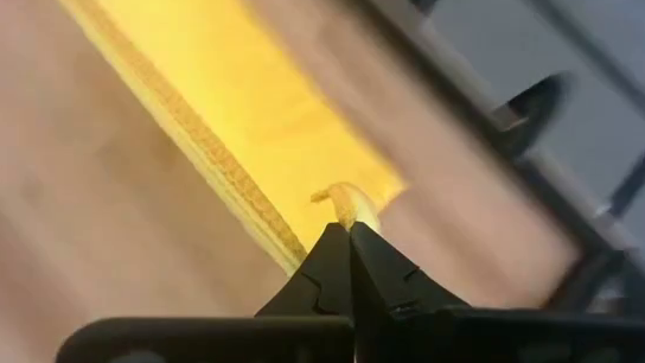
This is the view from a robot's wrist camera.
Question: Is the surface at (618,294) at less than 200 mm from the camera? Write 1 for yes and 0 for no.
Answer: 0

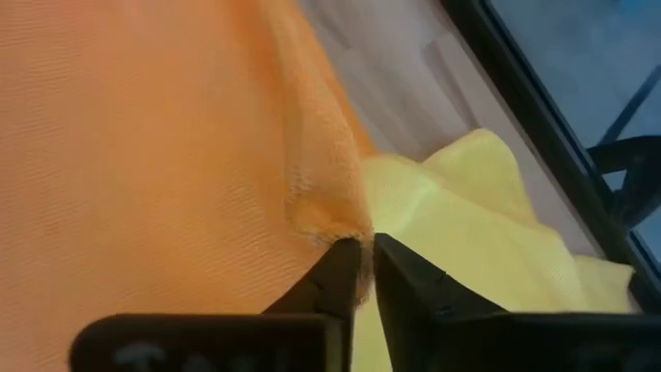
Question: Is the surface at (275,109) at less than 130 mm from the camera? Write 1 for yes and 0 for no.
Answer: 0

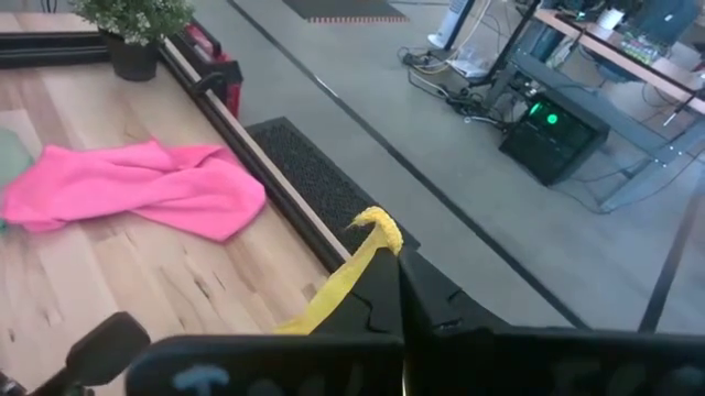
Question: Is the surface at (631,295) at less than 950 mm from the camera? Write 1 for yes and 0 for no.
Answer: 0

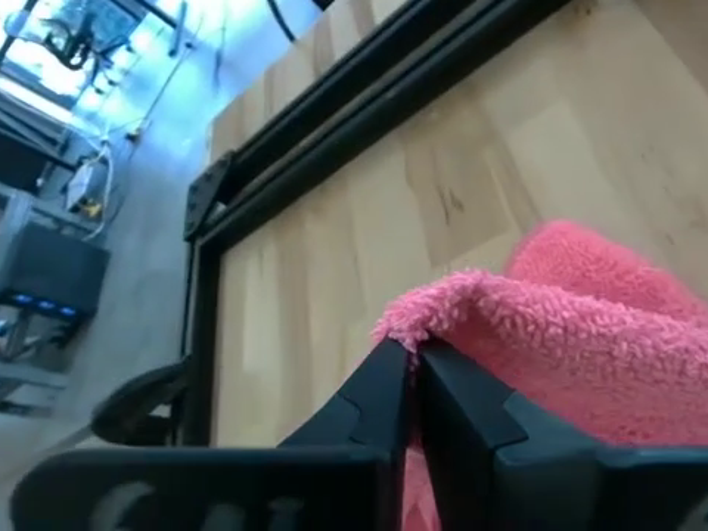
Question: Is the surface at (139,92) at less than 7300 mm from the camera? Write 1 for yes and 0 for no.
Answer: 1

